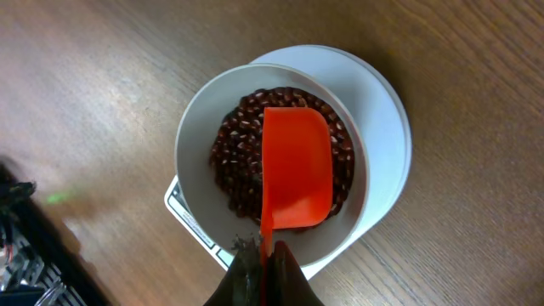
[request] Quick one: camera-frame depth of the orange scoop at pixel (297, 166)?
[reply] 112 millimeters
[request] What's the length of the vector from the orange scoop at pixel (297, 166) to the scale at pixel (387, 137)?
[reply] 89 millimeters
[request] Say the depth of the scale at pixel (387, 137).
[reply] 173 millimeters
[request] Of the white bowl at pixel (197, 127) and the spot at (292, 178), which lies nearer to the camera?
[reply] the spot at (292, 178)
